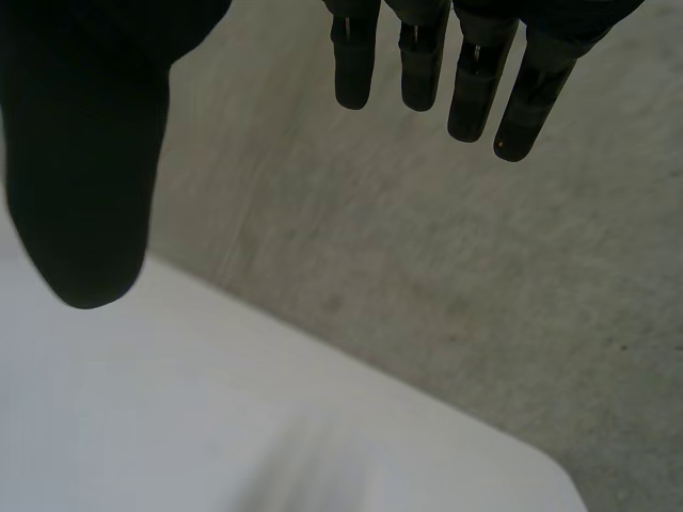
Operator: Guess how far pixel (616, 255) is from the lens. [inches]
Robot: It's about 24.5 in away.
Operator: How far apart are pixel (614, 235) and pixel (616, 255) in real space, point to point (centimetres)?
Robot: Estimated: 3.1 cm.
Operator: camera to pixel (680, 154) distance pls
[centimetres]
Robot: It's roughly 58.4 cm from the lens.
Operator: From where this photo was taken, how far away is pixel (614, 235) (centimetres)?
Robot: About 61.7 cm from the camera.
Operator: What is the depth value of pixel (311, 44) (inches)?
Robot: It's 26.3 in away.
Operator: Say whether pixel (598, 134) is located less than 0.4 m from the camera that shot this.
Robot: no
